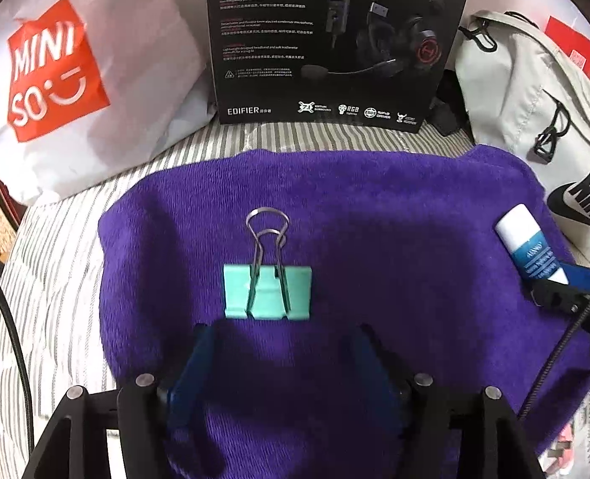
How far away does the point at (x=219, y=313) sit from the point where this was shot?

Its depth is about 4.9 in.

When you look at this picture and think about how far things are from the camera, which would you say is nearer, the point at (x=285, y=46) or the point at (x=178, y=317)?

It's the point at (x=178, y=317).

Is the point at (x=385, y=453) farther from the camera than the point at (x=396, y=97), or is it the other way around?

Probably the point at (x=396, y=97).

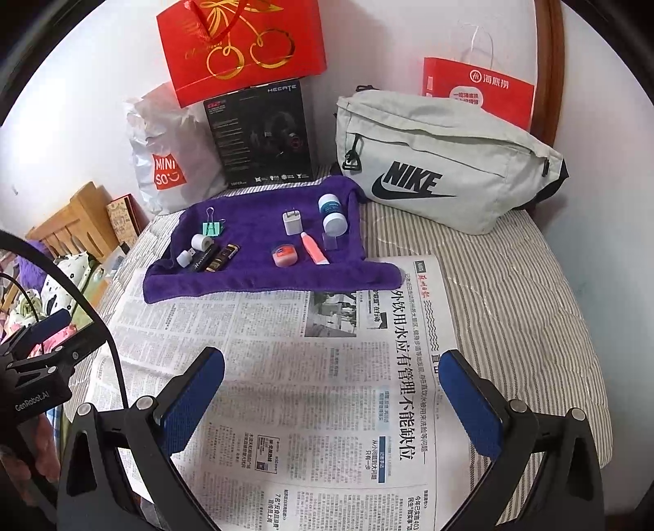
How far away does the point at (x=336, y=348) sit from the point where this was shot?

Its depth is about 10.8 in.

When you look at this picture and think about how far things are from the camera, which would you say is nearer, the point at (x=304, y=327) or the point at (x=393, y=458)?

It's the point at (x=393, y=458).

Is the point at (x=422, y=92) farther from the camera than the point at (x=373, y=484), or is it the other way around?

Probably the point at (x=422, y=92).

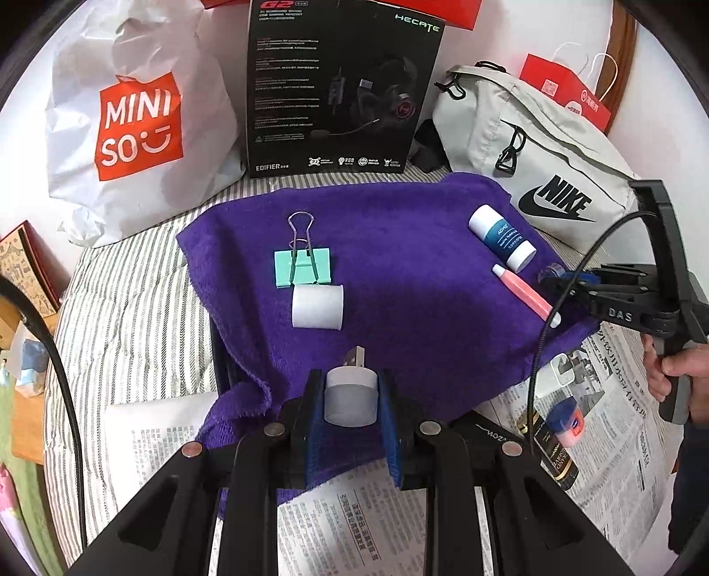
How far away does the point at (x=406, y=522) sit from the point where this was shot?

Its depth is about 4.8 in.

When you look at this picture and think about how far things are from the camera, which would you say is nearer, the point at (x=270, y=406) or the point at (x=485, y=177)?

It's the point at (x=270, y=406).

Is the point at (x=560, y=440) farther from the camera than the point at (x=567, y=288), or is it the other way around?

Probably the point at (x=567, y=288).

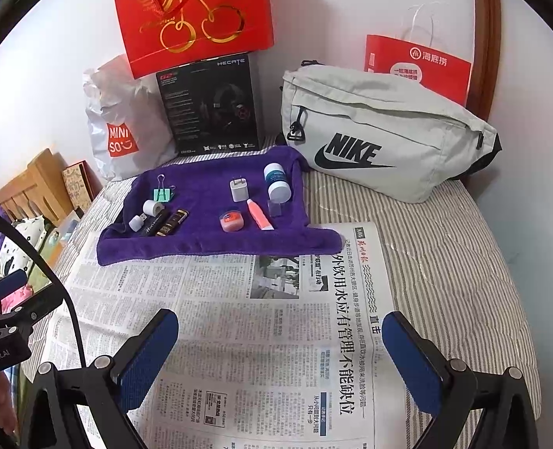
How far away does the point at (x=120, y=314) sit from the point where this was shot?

Its depth is about 10.6 in.

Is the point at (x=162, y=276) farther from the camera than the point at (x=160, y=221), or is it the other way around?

Probably the point at (x=160, y=221).

